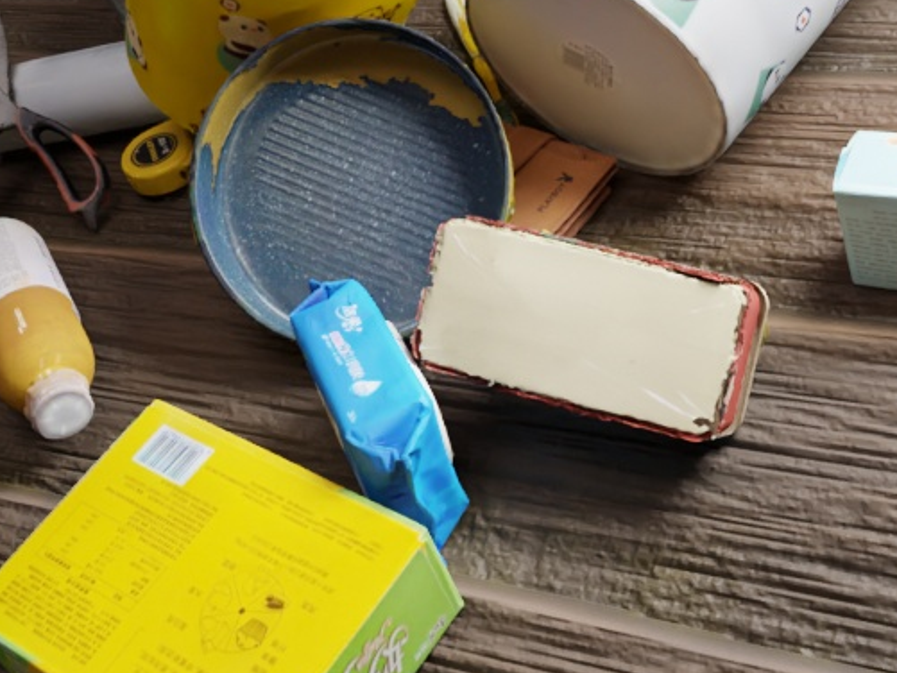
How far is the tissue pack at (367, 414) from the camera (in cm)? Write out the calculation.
Edges: (326, 280), (441, 549)
True span ~ 15.6 cm
Span in pixels = sqrt((441 - 326)**2 + (549 - 280)**2) = 293 px
Focal length ~ 1640 px
Depth = focal length * true span / span in pixels = 1640 * 15.6 / 293 = 87.3 cm
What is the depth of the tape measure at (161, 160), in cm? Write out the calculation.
Edges: (160, 123), (160, 197)
True span ~ 5.3 cm
Span in pixels = 197 - 123 = 74 px
Depth = focal length * true span / span in pixels = 1640 * 5.3 / 74 = 117.5 cm
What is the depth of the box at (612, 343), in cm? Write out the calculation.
Edges: (423, 289), (754, 368)
True span ~ 17.6 cm
Span in pixels = sqrt((754 - 423)**2 + (368 - 289)**2) = 340 px
Depth = focal length * true span / span in pixels = 1640 * 17.6 / 340 = 84.9 cm
